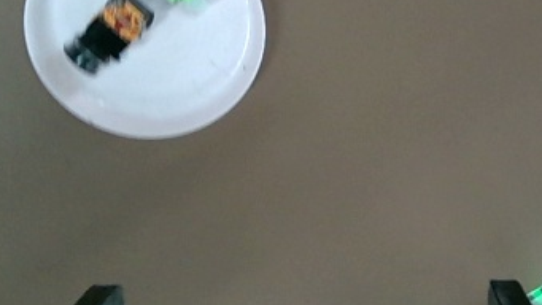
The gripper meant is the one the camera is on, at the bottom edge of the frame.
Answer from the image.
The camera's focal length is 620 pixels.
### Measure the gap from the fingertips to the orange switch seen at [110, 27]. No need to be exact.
38 cm

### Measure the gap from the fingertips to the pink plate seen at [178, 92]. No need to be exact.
40 cm

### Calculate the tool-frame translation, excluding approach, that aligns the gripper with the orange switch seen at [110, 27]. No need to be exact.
18 cm to the left / 6 cm up

